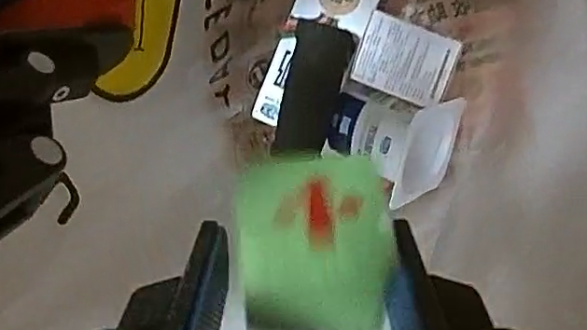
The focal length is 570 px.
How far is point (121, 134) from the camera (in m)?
0.27
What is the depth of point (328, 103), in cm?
34.0
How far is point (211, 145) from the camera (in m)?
0.34
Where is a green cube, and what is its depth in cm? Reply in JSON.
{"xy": [316, 246], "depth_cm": 9.6}
